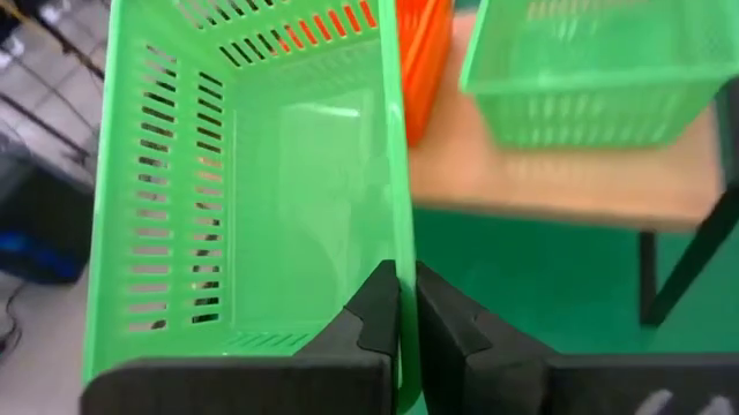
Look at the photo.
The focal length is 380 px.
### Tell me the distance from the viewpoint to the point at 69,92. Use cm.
about 268.7 cm

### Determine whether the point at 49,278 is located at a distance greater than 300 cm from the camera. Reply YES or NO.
NO

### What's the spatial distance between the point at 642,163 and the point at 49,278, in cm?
about 261.7 cm

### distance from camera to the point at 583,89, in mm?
about 167 mm

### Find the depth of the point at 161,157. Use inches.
about 6.3 in

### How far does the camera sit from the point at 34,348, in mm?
about 1839 mm

